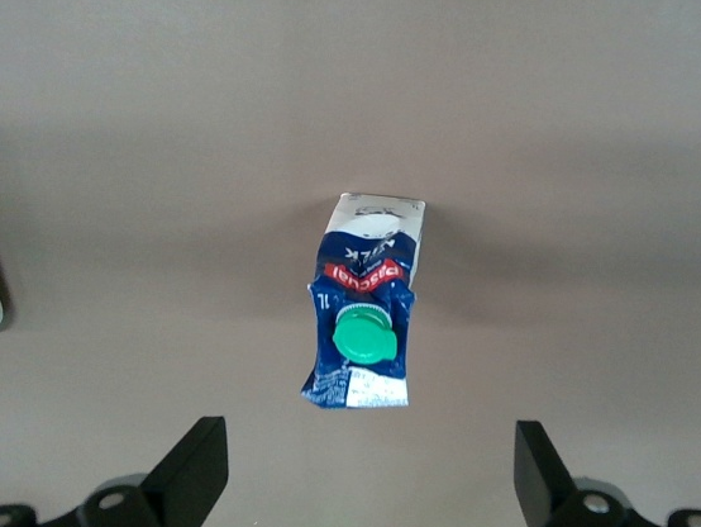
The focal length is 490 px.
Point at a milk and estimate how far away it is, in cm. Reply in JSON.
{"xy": [367, 317], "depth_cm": 26.6}
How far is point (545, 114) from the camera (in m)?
0.405
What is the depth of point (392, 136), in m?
0.415
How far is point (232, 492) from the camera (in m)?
0.581
